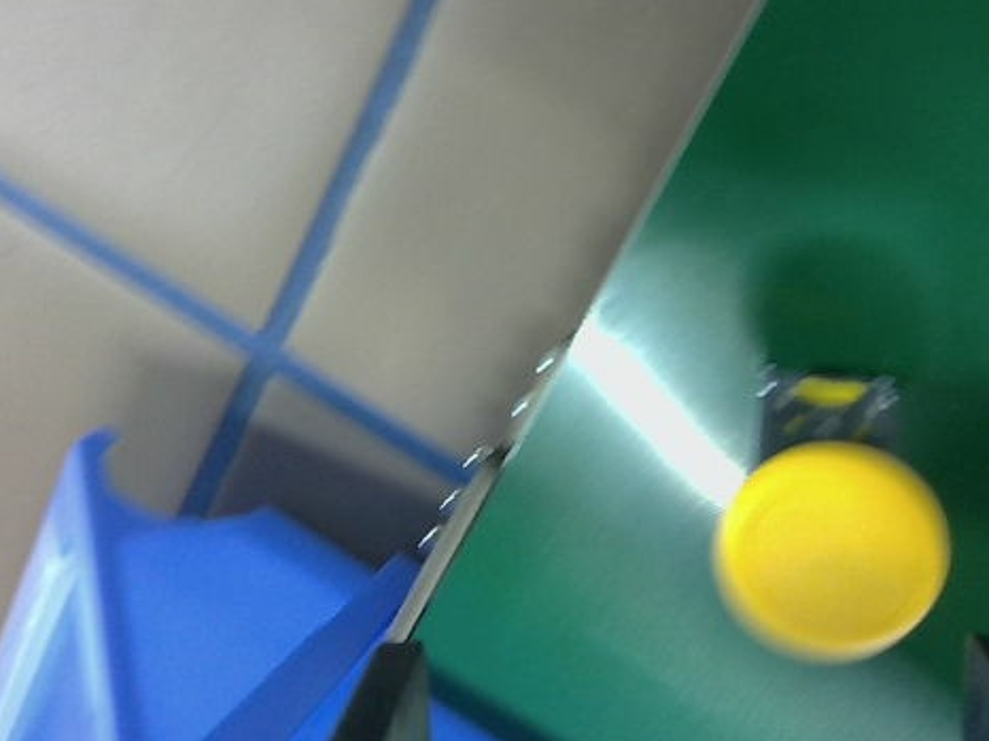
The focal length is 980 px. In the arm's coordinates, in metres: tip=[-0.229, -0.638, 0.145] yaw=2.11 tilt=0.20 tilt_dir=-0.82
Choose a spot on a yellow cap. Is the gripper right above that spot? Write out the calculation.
Yellow cap: pixel (830, 555)
Where the gripper would land: (734, 499)
Error right in the image ≈ 0.024 m
Error up in the image ≈ 0.004 m
Image right, in the arm's axes = (cos(yaw), sin(yaw)) = (cos(2.11), sin(2.11)) = (-0.513, 0.858)
Image up, in the arm's axes = (-sin(yaw), cos(yaw)) = (-0.858, -0.513)
Move = error right × image right + error up × image up = 0.024 × (-0.513, 0.858) + 0.004 × (-0.858, -0.513) = (-0.016, 0.019) m
New position = tip + move = (-0.229, -0.638) + (-0.016, 0.019) = (-0.245, -0.619) m
Distance to move = √((-0.016)² + 0.019²) = 0.025 m
Lined up (within 0.02 m)? 0.025 ≥ 0.02, so no
